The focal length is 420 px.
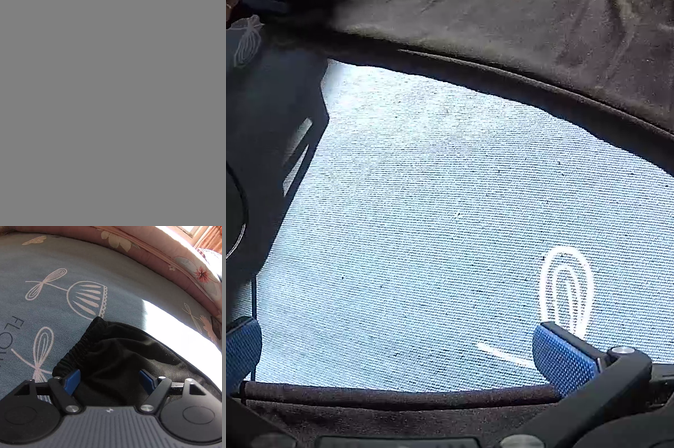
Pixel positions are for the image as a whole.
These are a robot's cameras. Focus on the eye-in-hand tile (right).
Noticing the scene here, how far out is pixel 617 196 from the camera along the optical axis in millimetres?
216

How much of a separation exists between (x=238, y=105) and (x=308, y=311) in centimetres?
22.9

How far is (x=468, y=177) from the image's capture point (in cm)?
24.7

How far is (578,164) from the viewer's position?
0.230 m

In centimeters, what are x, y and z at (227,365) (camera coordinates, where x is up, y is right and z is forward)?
(-3.8, -5.9, 9.8)

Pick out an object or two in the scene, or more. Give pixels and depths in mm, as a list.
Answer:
- bed [414, 204]: 250 mm

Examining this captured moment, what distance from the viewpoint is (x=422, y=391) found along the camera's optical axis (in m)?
0.204

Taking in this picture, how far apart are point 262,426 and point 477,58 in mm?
265

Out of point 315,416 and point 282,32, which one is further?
point 282,32

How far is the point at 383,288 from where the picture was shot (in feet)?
0.768

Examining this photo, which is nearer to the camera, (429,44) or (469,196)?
(469,196)

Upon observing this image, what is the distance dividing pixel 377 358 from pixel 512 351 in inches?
2.83

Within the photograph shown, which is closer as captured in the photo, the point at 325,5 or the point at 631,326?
the point at 631,326

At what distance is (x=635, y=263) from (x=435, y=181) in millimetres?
124

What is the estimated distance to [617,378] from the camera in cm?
8.1

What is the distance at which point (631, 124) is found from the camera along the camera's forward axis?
229 mm

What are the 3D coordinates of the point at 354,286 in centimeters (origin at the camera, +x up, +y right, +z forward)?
(-3.6, -5.5, 24.0)

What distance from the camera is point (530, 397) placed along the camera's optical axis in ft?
0.596
